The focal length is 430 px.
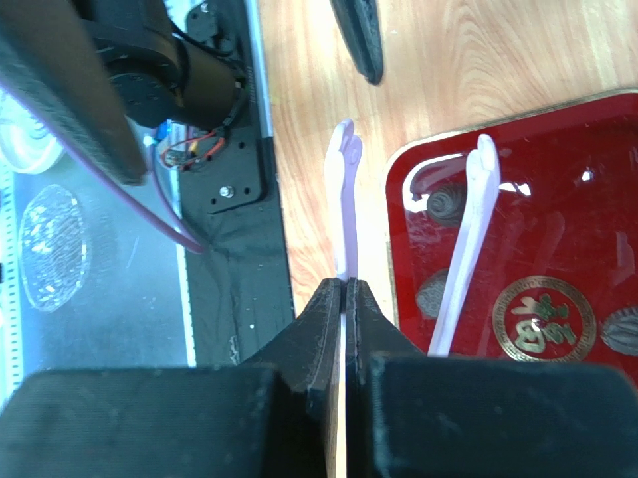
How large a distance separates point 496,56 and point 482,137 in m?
0.054

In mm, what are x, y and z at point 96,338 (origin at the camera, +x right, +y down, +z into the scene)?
(-250, 113, 496)

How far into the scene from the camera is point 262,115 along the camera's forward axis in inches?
14.54

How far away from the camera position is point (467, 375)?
0.033 m

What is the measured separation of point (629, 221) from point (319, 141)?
0.215 metres

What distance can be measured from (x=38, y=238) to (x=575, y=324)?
0.614m

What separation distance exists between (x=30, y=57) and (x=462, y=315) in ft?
0.820

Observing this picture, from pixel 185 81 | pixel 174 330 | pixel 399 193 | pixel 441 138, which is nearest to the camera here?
pixel 441 138

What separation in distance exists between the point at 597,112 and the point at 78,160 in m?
0.535

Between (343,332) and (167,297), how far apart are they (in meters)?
0.369

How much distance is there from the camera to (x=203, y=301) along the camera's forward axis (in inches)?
15.70

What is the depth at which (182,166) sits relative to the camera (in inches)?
16.31

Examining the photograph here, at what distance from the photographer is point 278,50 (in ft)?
1.193

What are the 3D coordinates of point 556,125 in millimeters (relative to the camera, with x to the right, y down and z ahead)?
(138, -66, 240)

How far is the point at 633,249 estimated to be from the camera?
0.720 ft

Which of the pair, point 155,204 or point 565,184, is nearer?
point 565,184

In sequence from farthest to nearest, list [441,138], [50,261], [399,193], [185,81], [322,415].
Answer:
[50,261], [185,81], [399,193], [441,138], [322,415]

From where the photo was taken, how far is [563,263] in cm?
23.8

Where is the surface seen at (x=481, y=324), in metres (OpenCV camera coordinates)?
(0.102, 0.054, 0.263)

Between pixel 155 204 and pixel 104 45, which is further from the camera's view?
pixel 155 204

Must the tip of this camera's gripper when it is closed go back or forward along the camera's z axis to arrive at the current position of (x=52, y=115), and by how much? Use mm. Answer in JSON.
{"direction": "back", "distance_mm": 54}

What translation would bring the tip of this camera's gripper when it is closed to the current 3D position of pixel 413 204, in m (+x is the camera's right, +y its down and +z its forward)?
(0.057, -0.040, 0.140)

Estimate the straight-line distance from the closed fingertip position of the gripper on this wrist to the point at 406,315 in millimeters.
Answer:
147

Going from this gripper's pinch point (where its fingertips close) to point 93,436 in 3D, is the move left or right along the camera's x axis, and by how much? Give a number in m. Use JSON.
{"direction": "left", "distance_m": 0.024}

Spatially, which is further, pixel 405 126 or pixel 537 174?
pixel 405 126

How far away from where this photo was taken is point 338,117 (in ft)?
1.079

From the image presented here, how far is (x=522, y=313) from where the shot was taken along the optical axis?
250mm
